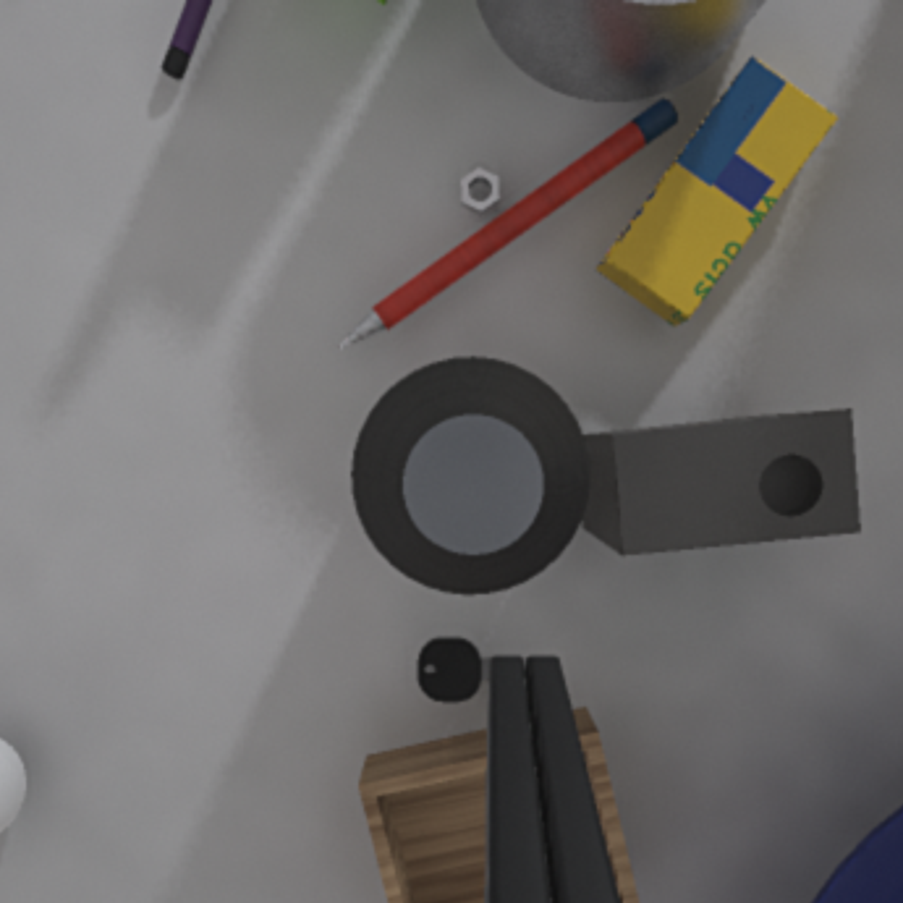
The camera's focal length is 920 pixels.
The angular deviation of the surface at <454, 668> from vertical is 90 deg.
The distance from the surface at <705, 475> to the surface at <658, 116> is 136 mm.
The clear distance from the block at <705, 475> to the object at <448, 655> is 51 mm.
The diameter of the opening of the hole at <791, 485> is 17 mm.
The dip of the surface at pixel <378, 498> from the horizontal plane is 56 deg.
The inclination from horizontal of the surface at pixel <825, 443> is 0 deg.
